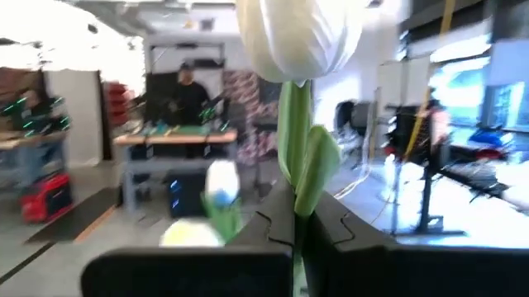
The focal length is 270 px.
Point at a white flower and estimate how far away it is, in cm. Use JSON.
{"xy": [300, 33], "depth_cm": 7.9}
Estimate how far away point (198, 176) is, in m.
2.717
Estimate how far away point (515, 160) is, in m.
1.782
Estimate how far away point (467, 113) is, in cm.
322.4
